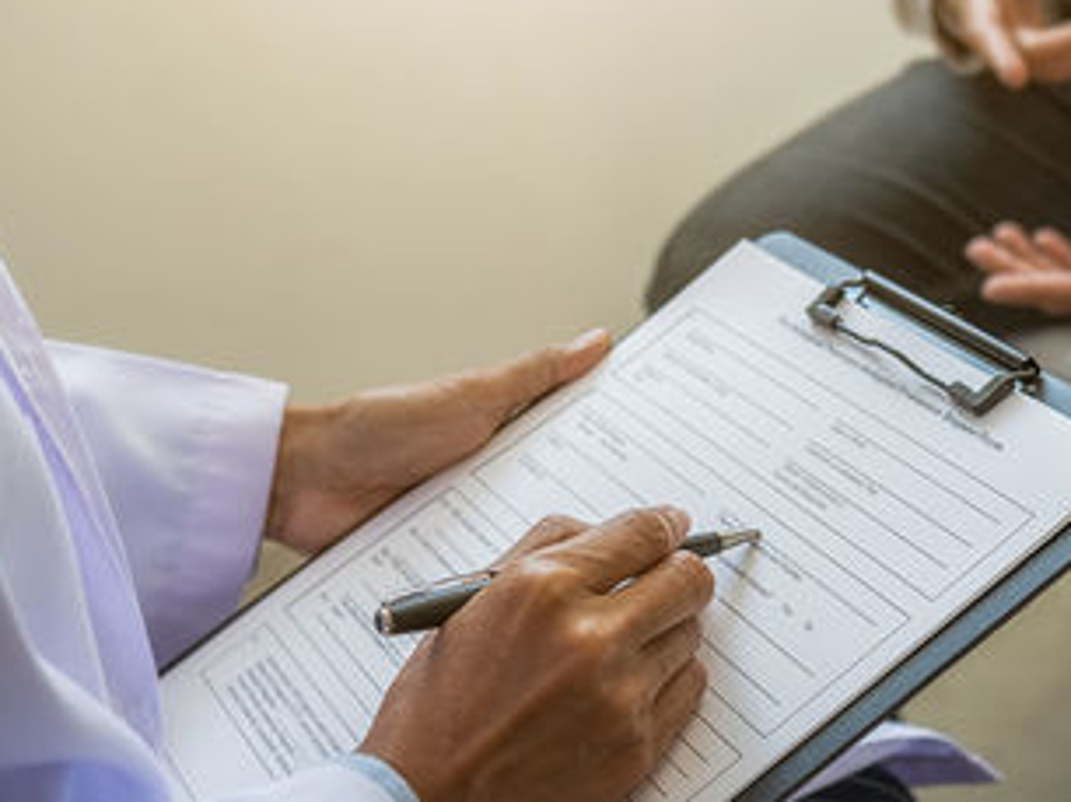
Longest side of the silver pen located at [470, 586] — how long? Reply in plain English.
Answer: That's around 14.6 cm.
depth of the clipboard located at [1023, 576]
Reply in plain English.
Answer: Approximately 58.5 cm.
